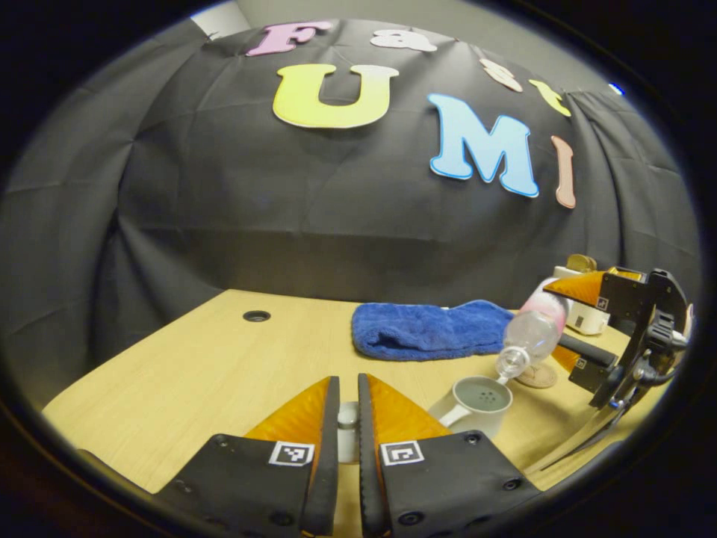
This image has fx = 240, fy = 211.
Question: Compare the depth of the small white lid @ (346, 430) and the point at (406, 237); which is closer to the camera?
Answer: The small white lid @ (346, 430) is closest.

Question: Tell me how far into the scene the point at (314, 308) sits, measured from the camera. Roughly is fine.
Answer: 22 in from the camera.

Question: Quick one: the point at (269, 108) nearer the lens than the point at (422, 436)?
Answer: Nope

